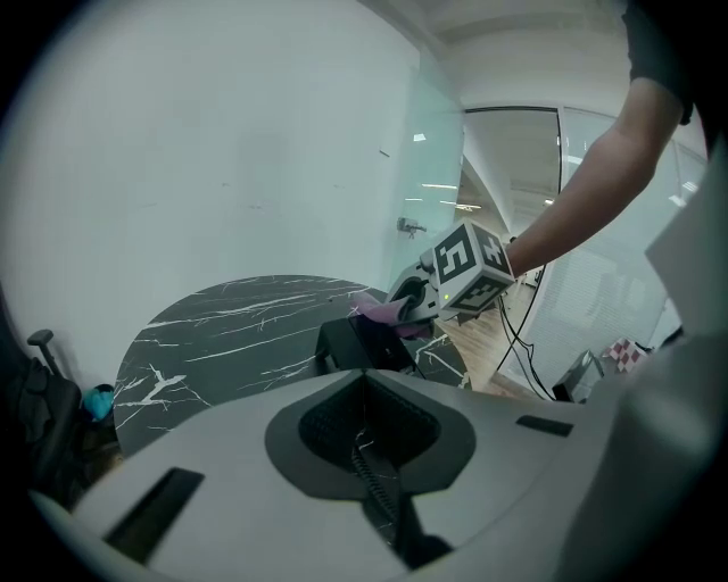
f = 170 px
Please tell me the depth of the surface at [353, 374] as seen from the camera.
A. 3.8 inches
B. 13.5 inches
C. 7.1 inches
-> A.
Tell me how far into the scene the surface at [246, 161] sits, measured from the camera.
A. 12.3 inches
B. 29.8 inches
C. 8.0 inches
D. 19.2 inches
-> D.
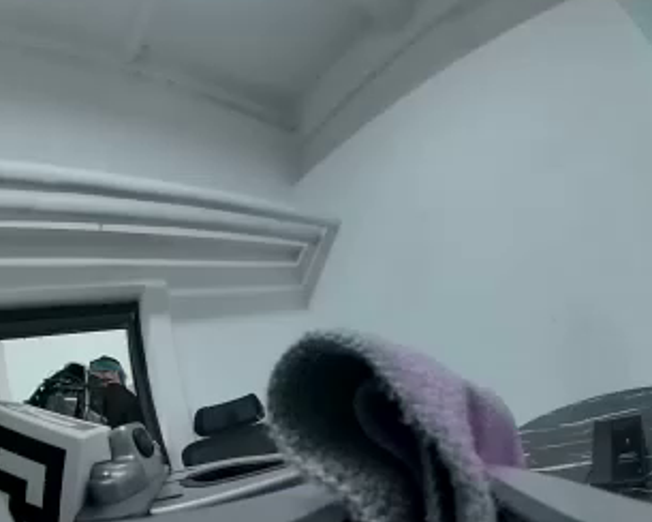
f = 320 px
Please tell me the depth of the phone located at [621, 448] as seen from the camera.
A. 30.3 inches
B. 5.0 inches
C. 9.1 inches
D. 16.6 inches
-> D.
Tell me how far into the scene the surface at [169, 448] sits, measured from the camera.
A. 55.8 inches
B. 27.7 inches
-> A.
